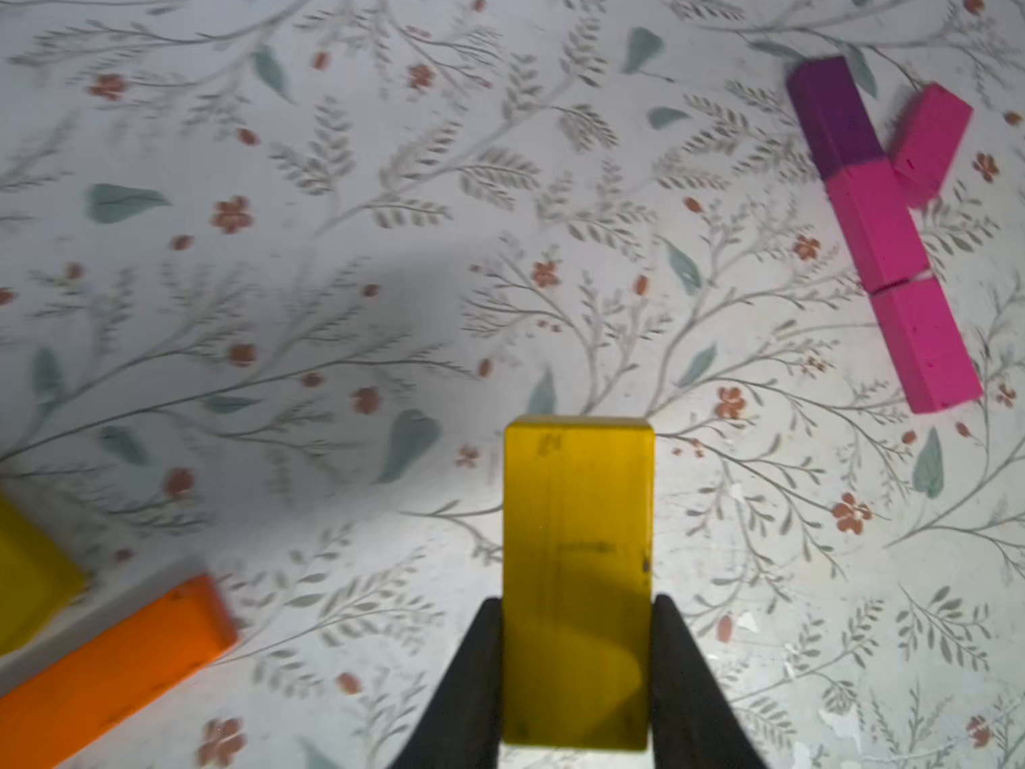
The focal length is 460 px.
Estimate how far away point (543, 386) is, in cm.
20.7
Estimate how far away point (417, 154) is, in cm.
21.8
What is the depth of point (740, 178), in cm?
23.8
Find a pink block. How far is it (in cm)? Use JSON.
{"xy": [913, 311], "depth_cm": 22.1}
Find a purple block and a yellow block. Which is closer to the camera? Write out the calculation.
Purple block: pixel (832, 117), depth ≈ 23.4 cm
Yellow block: pixel (580, 463), depth ≈ 7.5 cm
Compare the depths: 7.5 < 23.4
Answer: yellow block
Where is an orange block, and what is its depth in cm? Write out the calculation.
Position in the image: (129, 657)
Edges: (60, 659), (105, 731)
Span in the image = √((105 - 60)² + (731 - 659)²) = 85 px
True span ≈ 2.8 cm
Distance = focal length × true span / span in the image = 460 × 2.8 / 85 = 15.2 cm
